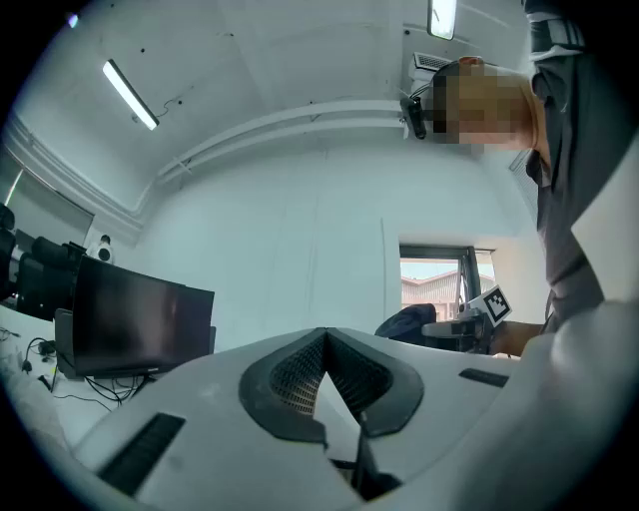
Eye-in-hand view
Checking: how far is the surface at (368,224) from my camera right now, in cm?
106.4 cm, roughly.
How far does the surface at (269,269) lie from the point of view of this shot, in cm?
It's roughly 108.9 cm from the lens.
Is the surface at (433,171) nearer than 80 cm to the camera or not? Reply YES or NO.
NO
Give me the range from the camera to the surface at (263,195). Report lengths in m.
That's 1.404 m.
